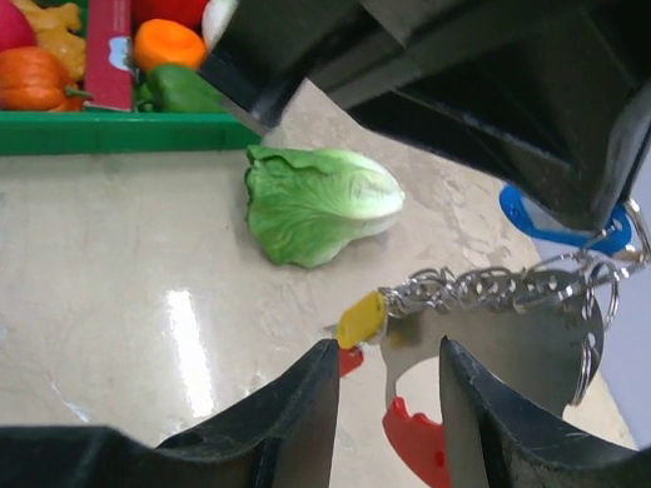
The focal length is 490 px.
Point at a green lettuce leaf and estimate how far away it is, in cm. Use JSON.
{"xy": [319, 199], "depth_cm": 50.1}
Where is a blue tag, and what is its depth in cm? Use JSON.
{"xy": [522, 212], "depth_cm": 16.1}
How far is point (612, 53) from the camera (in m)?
0.068
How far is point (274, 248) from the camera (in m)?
0.514
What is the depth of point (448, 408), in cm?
12.1
